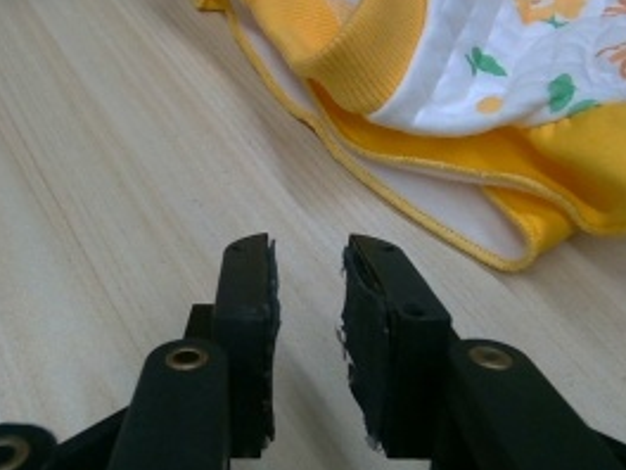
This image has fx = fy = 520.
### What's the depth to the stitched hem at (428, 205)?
I'd estimate 155 millimetres.

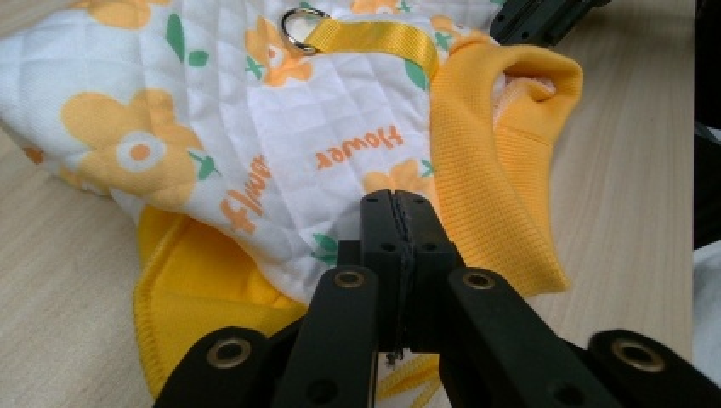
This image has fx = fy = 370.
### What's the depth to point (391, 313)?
I'd estimate 80 millimetres.

